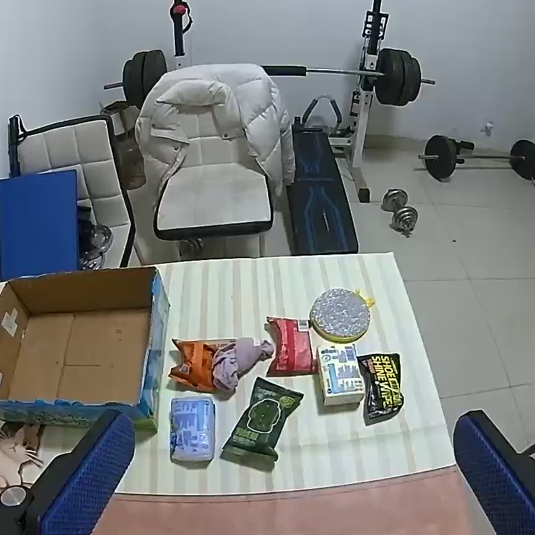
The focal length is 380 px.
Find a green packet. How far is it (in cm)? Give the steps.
Position in the image: (263, 419)
Endpoints: (241, 416), (281, 433)
Size in pixels = sqrt((281 - 241)^2 + (433 - 416)^2) = 43 px
True size ≈ 6.5 cm
Distance = focal length * true size / size in pixels = 380 * 6.5 / 43 = 57.4 cm
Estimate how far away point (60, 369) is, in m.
0.595
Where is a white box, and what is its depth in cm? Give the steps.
Position in the image: (341, 376)
Endpoints: (336, 346), (345, 403)
Size in pixels = sqrt((345 - 336)^2 + (403 - 346)^2) = 58 px
True size ≈ 9.3 cm
Distance = focal length * true size / size in pixels = 380 * 9.3 / 58 = 60.9 cm
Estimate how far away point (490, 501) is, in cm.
8.6
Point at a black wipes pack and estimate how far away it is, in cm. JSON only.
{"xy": [382, 385], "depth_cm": 59.2}
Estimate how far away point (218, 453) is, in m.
0.539
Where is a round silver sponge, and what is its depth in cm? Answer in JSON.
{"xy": [341, 313], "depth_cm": 68.7}
